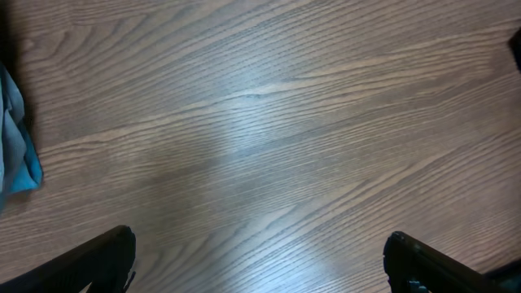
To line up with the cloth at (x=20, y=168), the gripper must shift left.
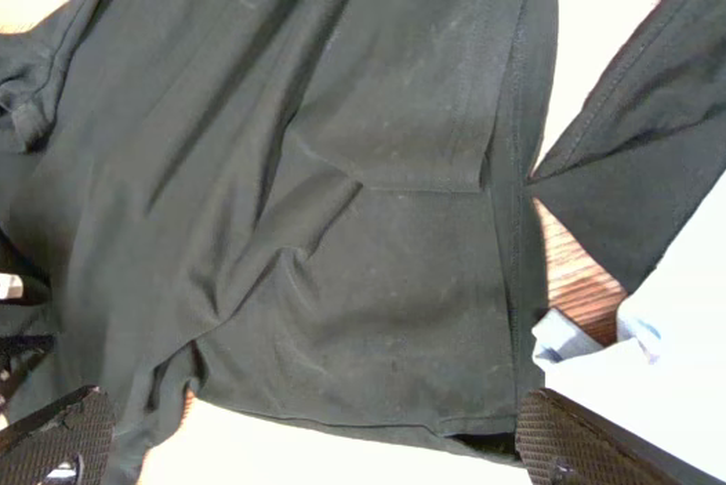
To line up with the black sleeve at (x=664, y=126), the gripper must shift right.
